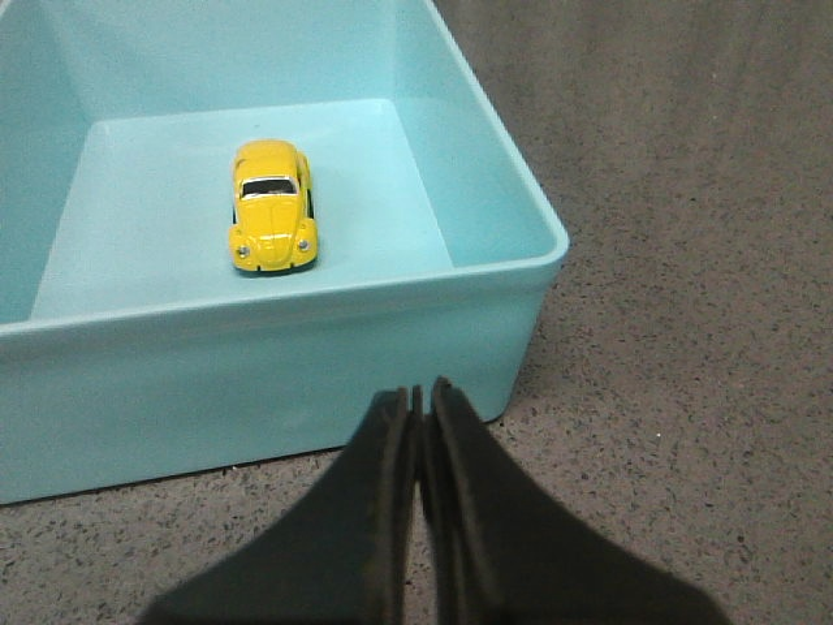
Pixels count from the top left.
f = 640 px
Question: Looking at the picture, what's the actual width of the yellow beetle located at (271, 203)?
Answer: Somewhere near 4.4 centimetres.

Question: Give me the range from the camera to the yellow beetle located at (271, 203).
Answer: That's 34.0 centimetres.

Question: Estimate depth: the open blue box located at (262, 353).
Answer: About 21.3 centimetres from the camera.

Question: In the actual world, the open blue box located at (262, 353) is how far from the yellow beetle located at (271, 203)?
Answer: They're about 14.6 centimetres apart.

